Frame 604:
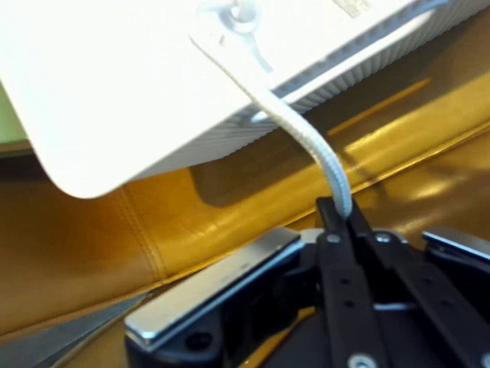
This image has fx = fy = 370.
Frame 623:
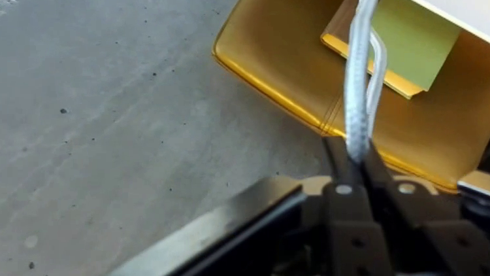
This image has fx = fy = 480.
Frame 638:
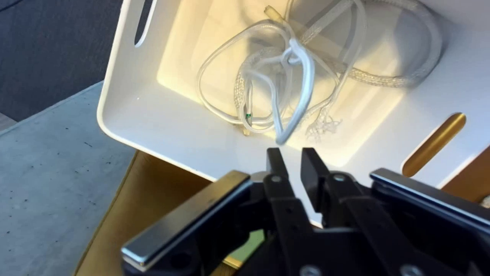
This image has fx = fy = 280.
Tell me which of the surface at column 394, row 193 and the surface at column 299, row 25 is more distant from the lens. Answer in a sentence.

When the surface at column 394, row 193 and the surface at column 299, row 25 are compared by camera distance, the farther is the surface at column 299, row 25.

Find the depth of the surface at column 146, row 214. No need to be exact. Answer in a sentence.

Seen from the camera, the surface at column 146, row 214 lies at a depth of 39 cm.

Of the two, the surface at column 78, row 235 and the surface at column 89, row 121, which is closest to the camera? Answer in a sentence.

Of the surface at column 78, row 235 and the surface at column 89, row 121, the shallower in depth is the surface at column 78, row 235.

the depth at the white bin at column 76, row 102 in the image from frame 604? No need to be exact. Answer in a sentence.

The white bin at column 76, row 102 in the image from frame 604 is at a depth of 21 cm.

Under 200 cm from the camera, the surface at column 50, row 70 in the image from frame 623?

yes

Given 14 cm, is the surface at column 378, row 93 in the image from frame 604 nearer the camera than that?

no

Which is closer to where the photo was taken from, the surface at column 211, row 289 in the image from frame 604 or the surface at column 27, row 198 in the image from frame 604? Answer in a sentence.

Of the surface at column 211, row 289 in the image from frame 604 and the surface at column 27, row 198 in the image from frame 604, nearest the camera position is the surface at column 211, row 289 in the image from frame 604.

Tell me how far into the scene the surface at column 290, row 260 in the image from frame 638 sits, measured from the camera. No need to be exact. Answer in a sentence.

The surface at column 290, row 260 in the image from frame 638 is at a depth of 7 cm.

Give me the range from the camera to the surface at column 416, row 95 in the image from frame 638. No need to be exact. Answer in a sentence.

The surface at column 416, row 95 in the image from frame 638 is at a depth of 41 cm.

